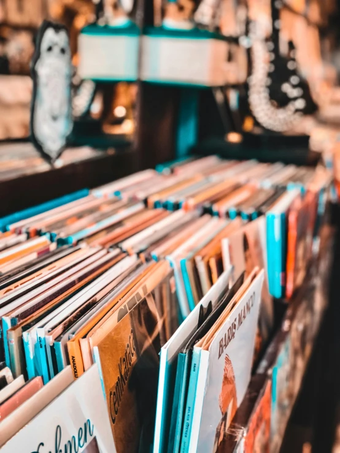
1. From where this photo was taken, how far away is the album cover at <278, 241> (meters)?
1.74 m.
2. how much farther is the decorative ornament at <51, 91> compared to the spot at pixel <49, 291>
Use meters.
0.41 m.
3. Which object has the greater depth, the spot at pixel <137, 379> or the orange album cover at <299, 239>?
The orange album cover at <299, 239>.
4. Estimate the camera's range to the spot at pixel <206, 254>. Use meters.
1.49 m.
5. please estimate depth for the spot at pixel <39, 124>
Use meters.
1.68 m.
